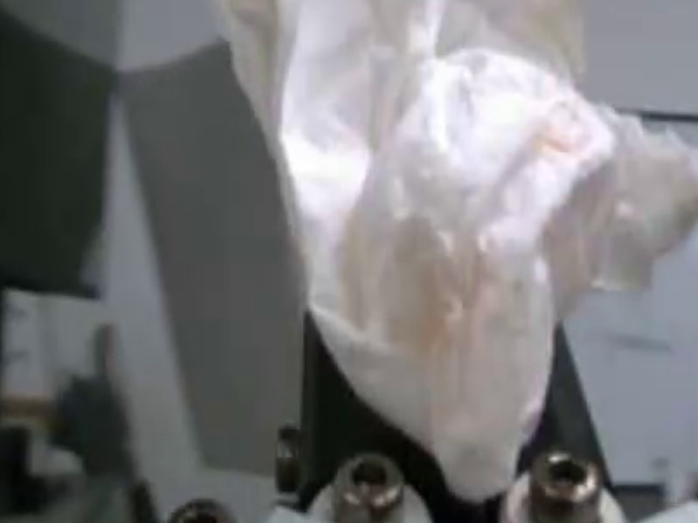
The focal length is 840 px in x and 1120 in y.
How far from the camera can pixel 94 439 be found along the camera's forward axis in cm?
254.9

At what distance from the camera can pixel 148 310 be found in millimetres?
2843

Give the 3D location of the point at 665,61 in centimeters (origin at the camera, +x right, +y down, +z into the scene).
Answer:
(114.4, -54.2, 305.7)

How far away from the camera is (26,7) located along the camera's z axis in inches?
39.16

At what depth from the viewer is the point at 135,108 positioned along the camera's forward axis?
1765 mm

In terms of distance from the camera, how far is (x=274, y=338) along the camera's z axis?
1660 millimetres

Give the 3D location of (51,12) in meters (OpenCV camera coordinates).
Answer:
(-0.392, -0.246, 1.113)

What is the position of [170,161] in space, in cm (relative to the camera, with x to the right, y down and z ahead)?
(-36.8, -15.6, 175.3)

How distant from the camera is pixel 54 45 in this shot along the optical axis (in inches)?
44.72

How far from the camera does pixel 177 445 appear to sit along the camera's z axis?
2.84 metres

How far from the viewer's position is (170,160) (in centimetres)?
175.0

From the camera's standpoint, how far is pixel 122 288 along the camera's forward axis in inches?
111.57
